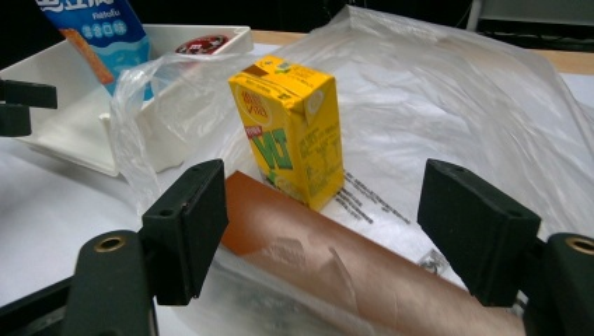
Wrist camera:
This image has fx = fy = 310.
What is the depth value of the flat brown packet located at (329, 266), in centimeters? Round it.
I'd estimate 15 cm.
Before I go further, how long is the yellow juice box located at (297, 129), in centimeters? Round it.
close to 12 cm
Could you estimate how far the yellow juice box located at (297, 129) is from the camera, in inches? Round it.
Roughly 7 in.
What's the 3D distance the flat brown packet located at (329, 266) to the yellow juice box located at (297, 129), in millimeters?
It comes to 83 mm.
